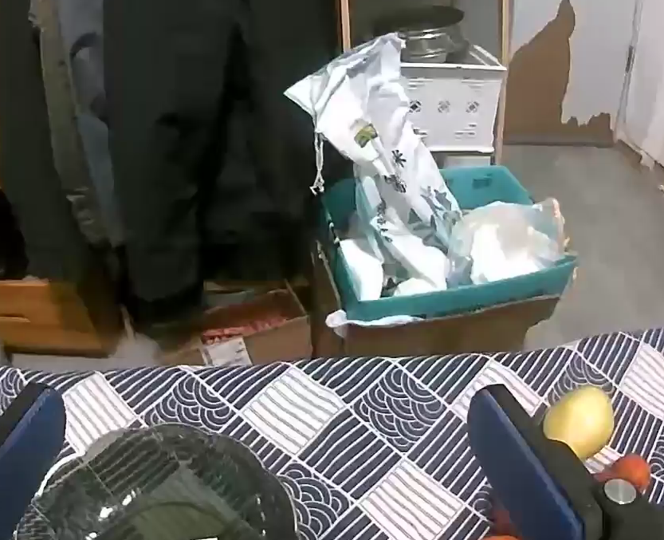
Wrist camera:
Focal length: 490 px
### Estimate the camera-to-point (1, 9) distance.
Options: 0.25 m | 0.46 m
0.46 m

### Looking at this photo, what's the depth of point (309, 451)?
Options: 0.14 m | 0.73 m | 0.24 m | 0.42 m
0.42 m

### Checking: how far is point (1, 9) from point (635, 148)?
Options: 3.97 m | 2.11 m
2.11 m

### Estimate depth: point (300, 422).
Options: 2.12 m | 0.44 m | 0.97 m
0.44 m

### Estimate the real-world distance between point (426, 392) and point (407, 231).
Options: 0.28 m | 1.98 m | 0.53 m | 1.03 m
0.28 m

